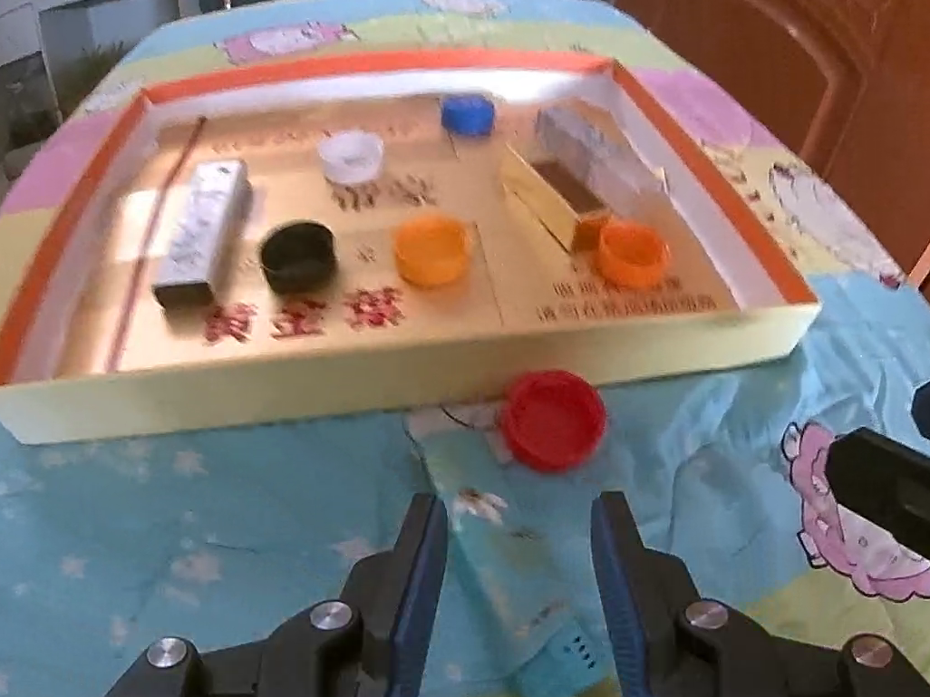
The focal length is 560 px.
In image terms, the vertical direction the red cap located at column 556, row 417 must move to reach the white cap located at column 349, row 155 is up.
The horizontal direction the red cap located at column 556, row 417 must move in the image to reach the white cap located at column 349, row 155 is left.
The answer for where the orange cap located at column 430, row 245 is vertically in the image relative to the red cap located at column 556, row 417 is up.
